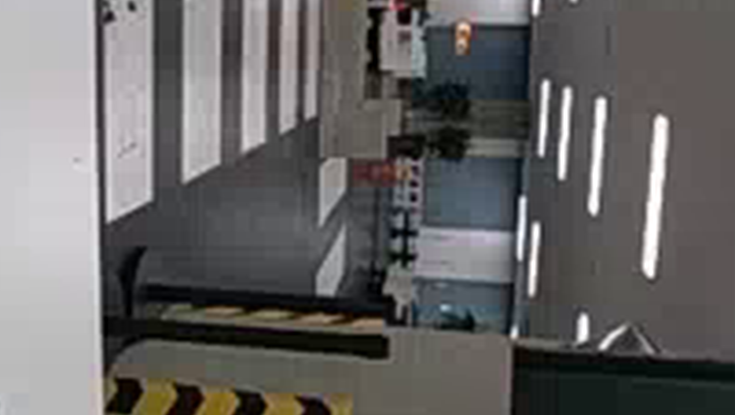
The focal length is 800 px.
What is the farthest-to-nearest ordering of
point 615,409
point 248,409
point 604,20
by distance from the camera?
point 604,20 > point 248,409 > point 615,409

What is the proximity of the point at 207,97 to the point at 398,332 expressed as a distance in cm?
130.2

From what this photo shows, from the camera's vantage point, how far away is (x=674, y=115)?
5.99 metres

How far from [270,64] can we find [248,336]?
2.60 metres

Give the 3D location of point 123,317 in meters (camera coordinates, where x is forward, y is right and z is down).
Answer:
(2.341, -0.730, 0.328)

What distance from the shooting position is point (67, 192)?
0.55 meters

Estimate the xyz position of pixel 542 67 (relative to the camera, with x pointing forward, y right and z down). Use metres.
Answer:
(10.589, 2.247, -1.839)

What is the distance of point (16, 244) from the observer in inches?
19.11

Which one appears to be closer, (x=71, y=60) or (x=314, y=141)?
(x=71, y=60)

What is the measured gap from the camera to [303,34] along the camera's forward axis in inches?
217.52

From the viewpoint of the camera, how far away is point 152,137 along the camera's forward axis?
2786 millimetres

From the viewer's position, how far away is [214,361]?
8.248 feet

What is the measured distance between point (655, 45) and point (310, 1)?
286.0 centimetres

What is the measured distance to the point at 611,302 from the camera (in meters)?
7.64

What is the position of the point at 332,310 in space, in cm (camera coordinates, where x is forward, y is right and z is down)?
(269.3, -12.5, 34.0)

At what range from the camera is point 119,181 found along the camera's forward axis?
8.234 feet

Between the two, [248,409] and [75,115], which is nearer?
[75,115]

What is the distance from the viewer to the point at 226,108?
3688mm

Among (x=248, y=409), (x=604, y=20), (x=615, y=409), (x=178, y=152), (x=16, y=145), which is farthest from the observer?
(x=604, y=20)

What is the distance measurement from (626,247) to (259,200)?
393.7 cm

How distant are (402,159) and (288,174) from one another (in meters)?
6.37

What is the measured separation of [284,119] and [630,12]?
3.98 m

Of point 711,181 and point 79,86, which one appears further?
point 711,181
